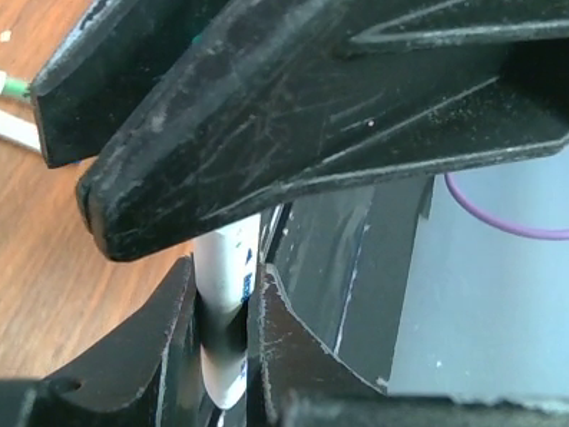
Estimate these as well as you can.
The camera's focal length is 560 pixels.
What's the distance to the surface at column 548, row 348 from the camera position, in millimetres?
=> 527 mm
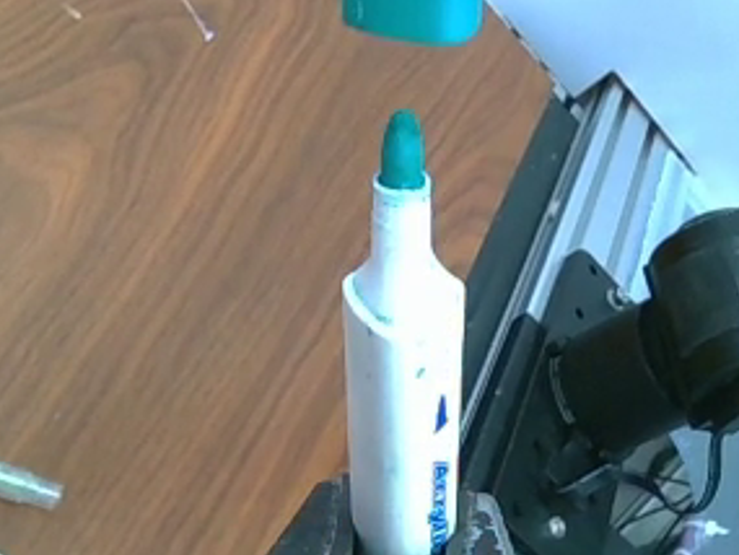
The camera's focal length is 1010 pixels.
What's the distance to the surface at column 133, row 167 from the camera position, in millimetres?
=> 397 mm
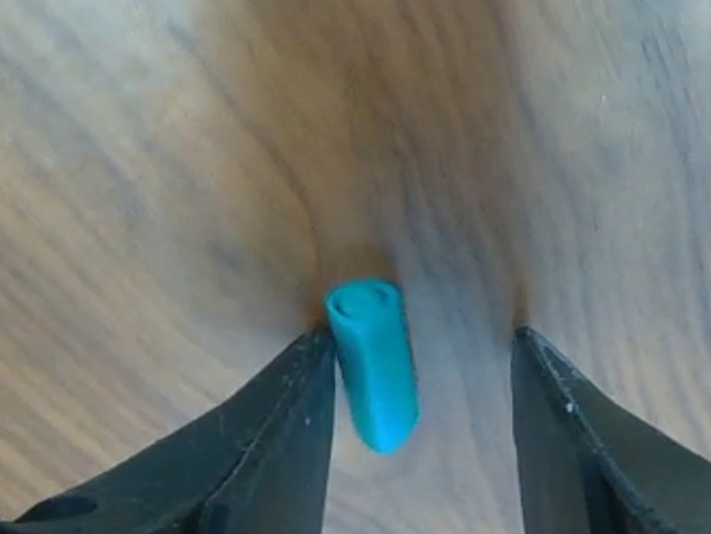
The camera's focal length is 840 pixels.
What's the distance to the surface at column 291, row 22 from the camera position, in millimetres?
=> 117 mm
